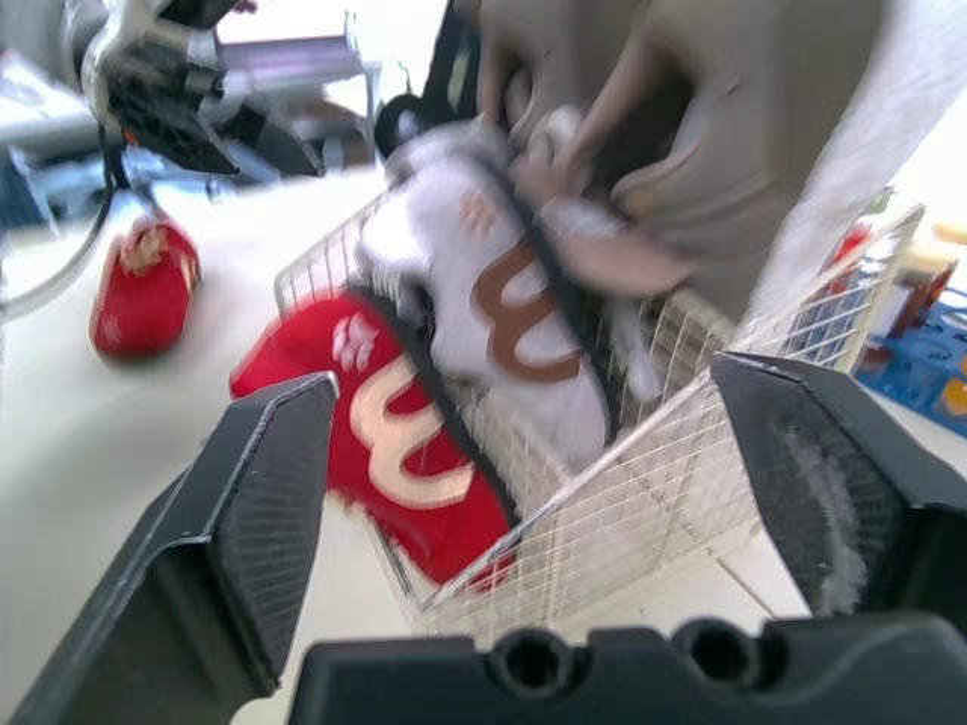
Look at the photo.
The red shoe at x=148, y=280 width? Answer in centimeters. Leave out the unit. 7.8
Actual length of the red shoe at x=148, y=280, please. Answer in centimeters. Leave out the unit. 12.6
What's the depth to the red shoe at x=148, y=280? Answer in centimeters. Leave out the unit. 49.0
